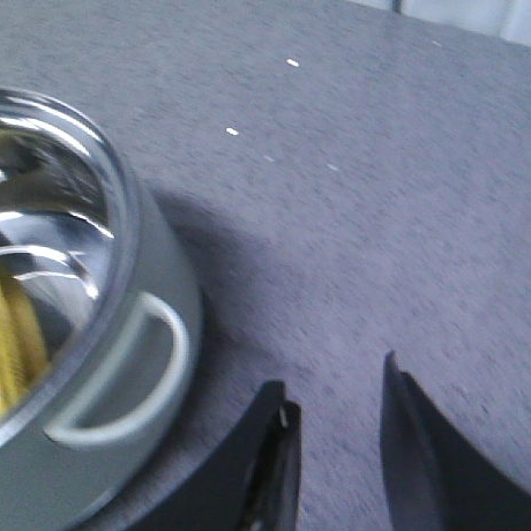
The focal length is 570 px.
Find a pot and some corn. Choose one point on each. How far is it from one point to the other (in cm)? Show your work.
Pot: pixel (51, 201), depth: about 36.9 cm
Corn: pixel (2, 351), depth: about 29.8 cm
Difference across the image: about 8.6 cm
Depth difference = 36.9 - 29.8 = 7.1 cm
Distance = sqrt(difference across the image^2 + depth difference^2) = sqrt(8.6^2 + 7.1^2) = 11.2 cm
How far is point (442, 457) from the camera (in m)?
0.08
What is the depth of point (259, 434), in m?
0.09
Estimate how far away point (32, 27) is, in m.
0.57
